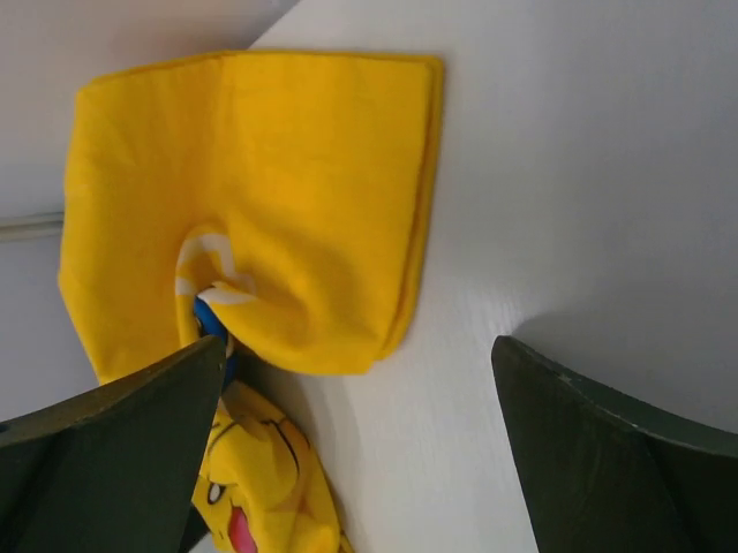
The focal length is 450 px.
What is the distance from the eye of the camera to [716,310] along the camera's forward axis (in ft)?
0.340

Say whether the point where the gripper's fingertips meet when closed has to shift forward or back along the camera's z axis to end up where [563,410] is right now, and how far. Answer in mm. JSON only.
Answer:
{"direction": "back", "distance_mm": 51}

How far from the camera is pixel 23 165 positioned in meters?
0.385

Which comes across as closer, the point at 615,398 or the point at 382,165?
the point at 615,398

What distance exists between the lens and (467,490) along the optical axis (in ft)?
0.567

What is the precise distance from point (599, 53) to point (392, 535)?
21.2 centimetres

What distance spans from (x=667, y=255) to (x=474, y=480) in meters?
0.107

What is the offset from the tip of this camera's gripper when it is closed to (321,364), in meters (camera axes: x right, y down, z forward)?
(-0.017, 0.016, 0.043)

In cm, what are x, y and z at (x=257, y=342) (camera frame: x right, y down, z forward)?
(-4.7, 2.7, 19.2)

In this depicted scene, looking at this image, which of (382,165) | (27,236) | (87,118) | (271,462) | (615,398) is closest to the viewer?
(615,398)

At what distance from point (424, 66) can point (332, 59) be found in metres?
0.043

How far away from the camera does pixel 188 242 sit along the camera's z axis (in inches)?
8.83

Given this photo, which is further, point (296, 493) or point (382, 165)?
point (296, 493)

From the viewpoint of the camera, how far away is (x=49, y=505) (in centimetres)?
6.6

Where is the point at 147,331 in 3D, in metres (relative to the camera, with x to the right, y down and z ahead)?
(-0.113, 0.026, 0.228)

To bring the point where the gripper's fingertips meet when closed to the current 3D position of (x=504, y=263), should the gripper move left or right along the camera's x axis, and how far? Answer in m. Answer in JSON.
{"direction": "right", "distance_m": 0.046}

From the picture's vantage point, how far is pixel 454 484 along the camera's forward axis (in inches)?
6.99

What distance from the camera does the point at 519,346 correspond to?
131 mm

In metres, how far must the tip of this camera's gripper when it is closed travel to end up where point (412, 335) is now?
0.035

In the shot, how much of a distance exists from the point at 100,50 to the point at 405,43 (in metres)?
0.162

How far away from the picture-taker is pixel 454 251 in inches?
6.09

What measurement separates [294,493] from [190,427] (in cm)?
13.4

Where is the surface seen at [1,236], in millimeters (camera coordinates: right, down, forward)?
(-502, -60, 610)

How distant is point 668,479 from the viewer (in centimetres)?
6.5

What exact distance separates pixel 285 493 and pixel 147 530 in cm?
14.4

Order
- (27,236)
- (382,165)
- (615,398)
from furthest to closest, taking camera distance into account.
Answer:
1. (27,236)
2. (382,165)
3. (615,398)

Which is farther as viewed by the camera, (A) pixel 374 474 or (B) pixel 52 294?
(B) pixel 52 294
